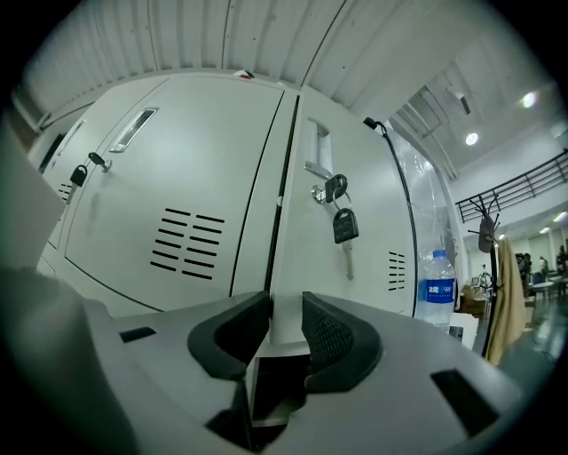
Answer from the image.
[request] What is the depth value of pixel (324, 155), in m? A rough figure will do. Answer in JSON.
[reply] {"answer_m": 0.15}
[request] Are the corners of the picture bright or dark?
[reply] Dark, from heavy vignetting
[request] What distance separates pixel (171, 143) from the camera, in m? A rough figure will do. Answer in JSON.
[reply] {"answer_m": 0.13}
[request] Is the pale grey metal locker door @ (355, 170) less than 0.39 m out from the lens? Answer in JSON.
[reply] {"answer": true}
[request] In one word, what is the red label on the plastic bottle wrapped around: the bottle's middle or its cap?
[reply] Blue
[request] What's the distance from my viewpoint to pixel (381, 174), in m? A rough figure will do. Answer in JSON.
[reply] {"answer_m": 0.21}
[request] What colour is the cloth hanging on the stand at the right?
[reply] Tan or beige
